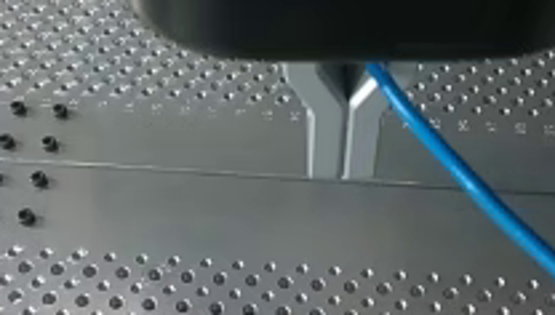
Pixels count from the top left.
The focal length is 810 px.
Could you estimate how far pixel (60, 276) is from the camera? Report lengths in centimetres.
49.7 cm
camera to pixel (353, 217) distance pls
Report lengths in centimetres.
52.6 cm
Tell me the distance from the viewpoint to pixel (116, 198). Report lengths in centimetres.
53.2 cm
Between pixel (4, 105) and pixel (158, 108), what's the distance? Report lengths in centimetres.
11.0 cm
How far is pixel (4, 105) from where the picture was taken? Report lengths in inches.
22.9 in
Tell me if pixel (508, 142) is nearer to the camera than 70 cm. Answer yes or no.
yes
